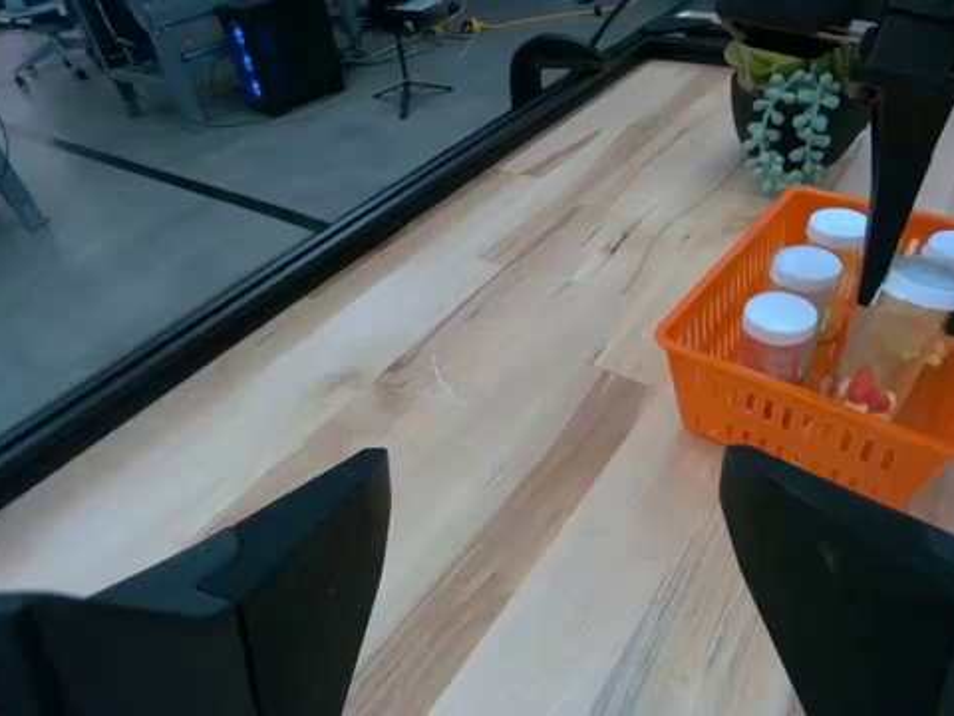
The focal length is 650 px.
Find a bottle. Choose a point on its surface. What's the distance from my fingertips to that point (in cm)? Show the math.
Where the fingertips would meet: at (562, 477), depth ≈ 11.0 cm
Bottle: at (780, 317), depth ≈ 24.3 cm
Ahead = object depth − fingertip depth = 24.3 − 11.0 = 13.3 cm
Right of the fingertips ≈ 9.5 cm
Down from the fingertips ≈ -3.7 cm
Total distance = √(ahead² + right² + down²) = √(13.3² + 9.5² + (-3.7)²) = 16.8 cm
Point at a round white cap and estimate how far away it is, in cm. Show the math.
Pixel: (805, 269)
Edge pixels: (772, 268), (841, 268)
Size in pixels = 841 − 772 = 69 px
Actual size ≈ 2.8 cm
Depth = focal length × actual size / size in pixels = 650 × 2.8 / 69 = 26.4 cm
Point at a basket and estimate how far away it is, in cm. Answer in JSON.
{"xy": [881, 456], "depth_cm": 21.9}
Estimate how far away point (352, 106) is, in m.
3.277
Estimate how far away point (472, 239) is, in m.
0.439
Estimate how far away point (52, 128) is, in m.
3.498
